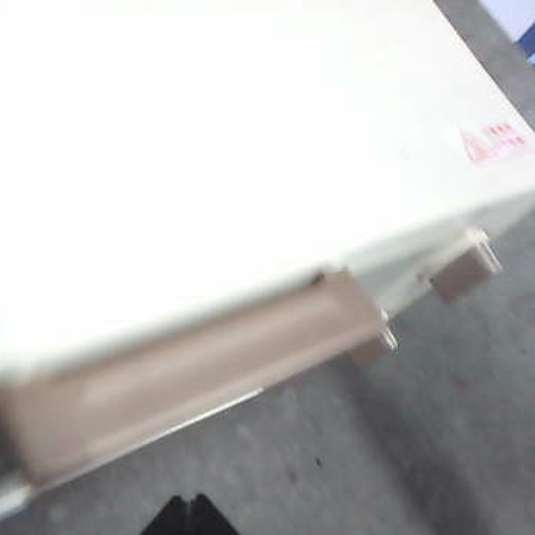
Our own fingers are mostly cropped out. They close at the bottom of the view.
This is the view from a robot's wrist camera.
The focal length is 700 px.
How far am I from the beige bar handle at (179,376), measured at the fingertips? Reply in plain English.
The gap from the gripper tips to the beige bar handle at (179,376) is around 74 millimetres.
Is the oven at (70,159) beyond where the jaws end up after a 58 millimetres advance along their pointing direction?
yes
In the gripper frame, how far must I translate up or down so I'm aligned with the oven at (70,159)? Reply in plain English.
The gripper's vertical error to the oven at (70,159), expressed in its own frame, is 51 millimetres up.
how much do we shift the wrist sideways to center the fingers on the oven at (70,159)
Reply in plain English.
Compared with the fingertips, the oven at (70,159) sits off to the side by 35 millimetres left.
